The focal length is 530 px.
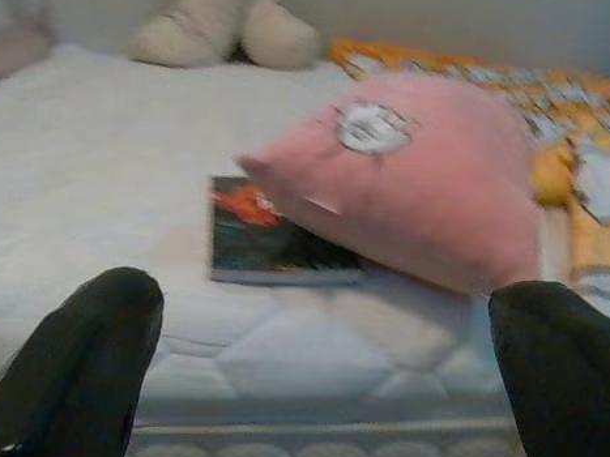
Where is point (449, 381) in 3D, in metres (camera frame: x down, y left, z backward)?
(0.132, -0.124, -0.454)

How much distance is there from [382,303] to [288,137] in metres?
0.169

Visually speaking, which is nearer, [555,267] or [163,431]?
[163,431]

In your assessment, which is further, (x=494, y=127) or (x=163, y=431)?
(x=494, y=127)

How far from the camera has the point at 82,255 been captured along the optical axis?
48.8cm

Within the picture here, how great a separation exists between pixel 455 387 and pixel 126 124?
0.653 m

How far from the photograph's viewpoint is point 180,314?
0.441 meters

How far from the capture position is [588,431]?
0.236ft

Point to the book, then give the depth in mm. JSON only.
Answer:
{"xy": [268, 235], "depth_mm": 525}

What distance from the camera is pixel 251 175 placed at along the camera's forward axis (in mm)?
460

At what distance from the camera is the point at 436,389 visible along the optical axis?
452mm

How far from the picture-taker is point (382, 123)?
48.4 centimetres

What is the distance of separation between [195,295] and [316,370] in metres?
0.122

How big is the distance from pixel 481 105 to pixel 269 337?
0.320 m

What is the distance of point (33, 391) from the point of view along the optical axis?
6.0 centimetres

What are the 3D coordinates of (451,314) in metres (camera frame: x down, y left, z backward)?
(0.077, -0.131, -0.480)

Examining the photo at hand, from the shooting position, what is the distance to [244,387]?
0.422 metres
